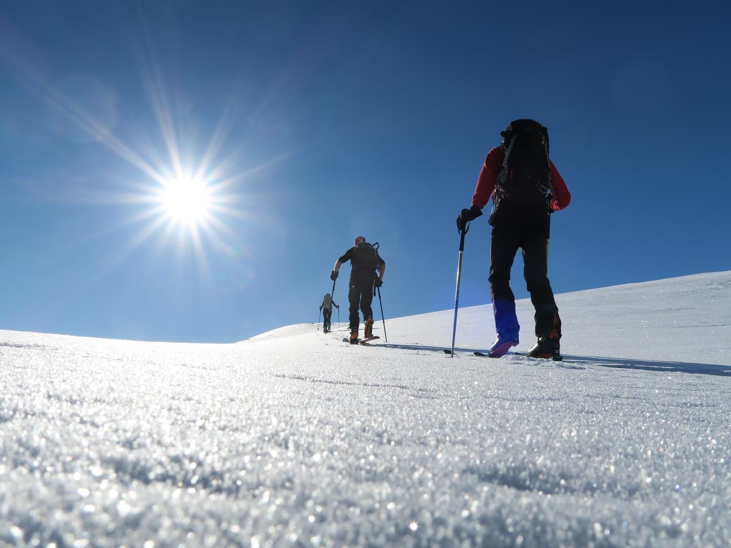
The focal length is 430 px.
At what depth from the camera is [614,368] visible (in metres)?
2.62

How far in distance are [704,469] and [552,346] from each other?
3063 millimetres

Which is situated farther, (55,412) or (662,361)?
(662,361)

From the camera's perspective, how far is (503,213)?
3.92 meters

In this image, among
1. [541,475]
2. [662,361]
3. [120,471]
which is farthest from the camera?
[662,361]

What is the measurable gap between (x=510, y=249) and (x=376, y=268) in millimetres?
4007

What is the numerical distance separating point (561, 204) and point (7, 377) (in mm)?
4203

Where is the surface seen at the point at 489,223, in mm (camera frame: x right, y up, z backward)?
(1171, 480, -4051)

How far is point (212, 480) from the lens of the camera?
41 centimetres

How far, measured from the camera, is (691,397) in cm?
142

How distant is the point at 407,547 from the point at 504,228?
12.6 ft

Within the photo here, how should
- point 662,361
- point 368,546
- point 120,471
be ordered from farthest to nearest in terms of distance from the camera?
point 662,361 > point 120,471 > point 368,546

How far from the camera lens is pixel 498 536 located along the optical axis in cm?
36

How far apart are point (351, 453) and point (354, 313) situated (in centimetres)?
679

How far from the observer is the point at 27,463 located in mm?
396

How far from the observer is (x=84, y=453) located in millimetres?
435

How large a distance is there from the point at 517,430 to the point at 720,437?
0.43 metres

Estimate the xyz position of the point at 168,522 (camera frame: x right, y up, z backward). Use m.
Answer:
(-0.14, -0.18, -0.31)

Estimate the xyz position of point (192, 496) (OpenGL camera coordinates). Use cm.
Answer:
(-15, -19, -36)

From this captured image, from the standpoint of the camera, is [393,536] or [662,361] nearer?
[393,536]

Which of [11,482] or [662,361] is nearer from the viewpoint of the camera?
[11,482]

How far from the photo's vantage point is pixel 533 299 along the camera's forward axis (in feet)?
12.2

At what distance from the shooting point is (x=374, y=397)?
1067 millimetres
